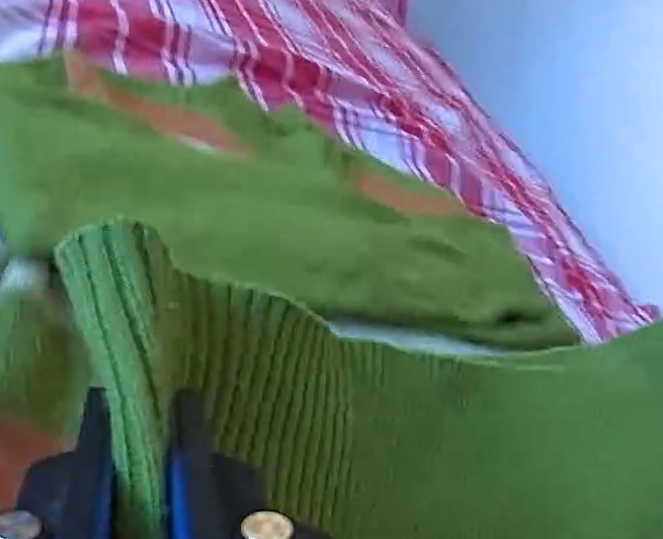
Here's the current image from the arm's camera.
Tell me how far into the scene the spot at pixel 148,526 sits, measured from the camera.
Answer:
9.4 centimeters.
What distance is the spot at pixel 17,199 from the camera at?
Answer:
22.5 centimeters.
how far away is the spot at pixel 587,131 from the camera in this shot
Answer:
174.2 centimeters.
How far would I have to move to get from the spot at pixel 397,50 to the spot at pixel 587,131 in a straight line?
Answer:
104.7 centimeters.
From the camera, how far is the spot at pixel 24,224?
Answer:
21.6 centimeters.
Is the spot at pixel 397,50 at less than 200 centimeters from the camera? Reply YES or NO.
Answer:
YES.
